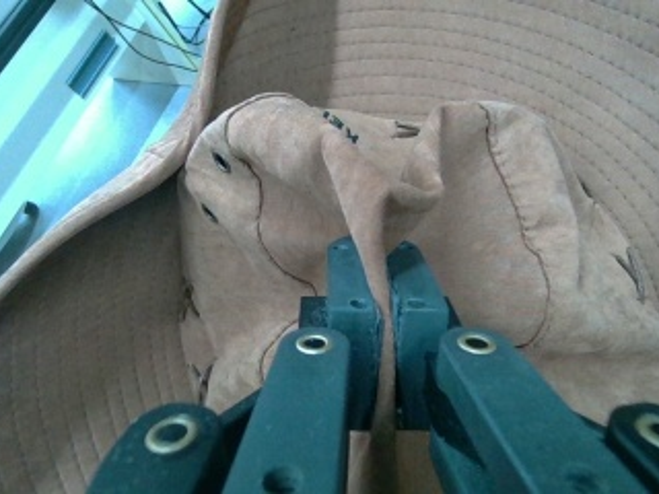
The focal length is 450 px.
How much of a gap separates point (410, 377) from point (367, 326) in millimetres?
13

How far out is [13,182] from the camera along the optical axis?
1264mm

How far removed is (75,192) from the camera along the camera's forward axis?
171.5 centimetres

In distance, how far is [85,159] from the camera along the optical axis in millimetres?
1778

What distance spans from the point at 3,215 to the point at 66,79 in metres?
0.434

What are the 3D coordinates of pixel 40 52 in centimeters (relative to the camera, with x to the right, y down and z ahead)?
(-78.7, -53.0, 119.6)

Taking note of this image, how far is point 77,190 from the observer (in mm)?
1716

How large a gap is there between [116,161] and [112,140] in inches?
4.88

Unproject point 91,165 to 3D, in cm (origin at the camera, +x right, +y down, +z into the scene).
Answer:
(-94.1, -32.1, 174.7)

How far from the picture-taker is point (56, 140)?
1.334 m

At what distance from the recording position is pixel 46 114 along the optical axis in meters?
1.277

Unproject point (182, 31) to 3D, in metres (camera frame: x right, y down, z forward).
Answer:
(-0.569, -0.831, 1.710)

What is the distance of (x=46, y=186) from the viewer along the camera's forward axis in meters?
1.796

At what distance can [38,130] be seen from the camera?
1.274 meters

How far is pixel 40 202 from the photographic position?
1.764 metres
